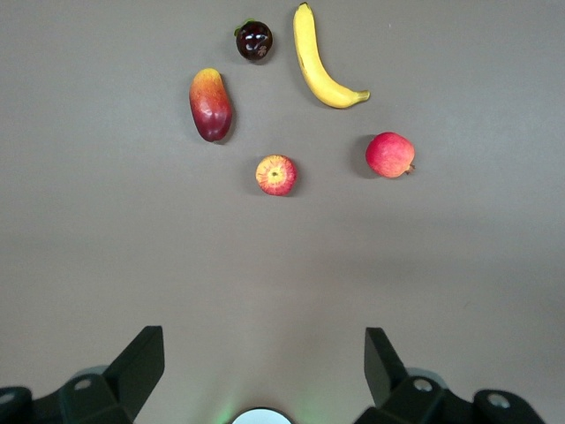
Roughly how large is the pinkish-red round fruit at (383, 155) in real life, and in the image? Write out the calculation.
True size: about 7.8 cm
Opposite edges: (365, 155), (414, 155)
Apparent size = 414 - 365 = 49 px
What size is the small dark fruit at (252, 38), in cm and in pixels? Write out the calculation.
True size: about 5.9 cm
Opposite edges: (241, 25), (266, 54)
Apparent size = sqrt((266 - 241)^2 + (54 - 25)^2) = 38 px
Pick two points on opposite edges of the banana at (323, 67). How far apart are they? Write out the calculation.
True size: about 16.5 cm
Opposite edges: (293, 23), (350, 105)
Apparent size = sqrt((350 - 293)^2 + (105 - 23)^2) = 100 px
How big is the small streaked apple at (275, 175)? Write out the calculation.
True size: about 6.8 cm
Opposite edges: (256, 175), (297, 175)
Apparent size = 297 - 256 = 41 px
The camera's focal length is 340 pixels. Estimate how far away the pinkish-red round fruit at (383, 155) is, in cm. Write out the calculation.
Depth = focal length * true size / apparent size = 340 * 7.8 / 49 = 54.1 cm
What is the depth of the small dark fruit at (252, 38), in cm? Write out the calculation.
Depth = focal length * true size / apparent size = 340 * 5.9 / 38 = 52.8 cm
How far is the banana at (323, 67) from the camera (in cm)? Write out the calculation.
Depth = focal length * true size / apparent size = 340 * 16.5 / 100 = 56.1 cm
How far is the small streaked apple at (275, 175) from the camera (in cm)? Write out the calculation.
Depth = focal length * true size / apparent size = 340 * 6.8 / 41 = 56.4 cm
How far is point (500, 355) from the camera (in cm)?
68.1
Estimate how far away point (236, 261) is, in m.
0.663
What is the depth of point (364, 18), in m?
0.589
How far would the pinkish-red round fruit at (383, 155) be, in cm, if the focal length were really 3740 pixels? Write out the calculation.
Depth = focal length * true size / apparent size = 3740 * 7.8 / 49 = 595.3 cm
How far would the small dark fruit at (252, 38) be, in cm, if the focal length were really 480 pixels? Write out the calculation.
Depth = focal length * true size / apparent size = 480 * 5.9 / 38 = 74.5 cm
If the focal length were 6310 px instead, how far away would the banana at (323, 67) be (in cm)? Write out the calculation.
Depth = focal length * true size / apparent size = 6310 * 16.5 / 100 = 1041.2 cm
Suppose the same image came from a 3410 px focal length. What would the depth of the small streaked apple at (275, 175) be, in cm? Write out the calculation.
Depth = focal length * true size / apparent size = 3410 * 6.8 / 41 = 565.6 cm
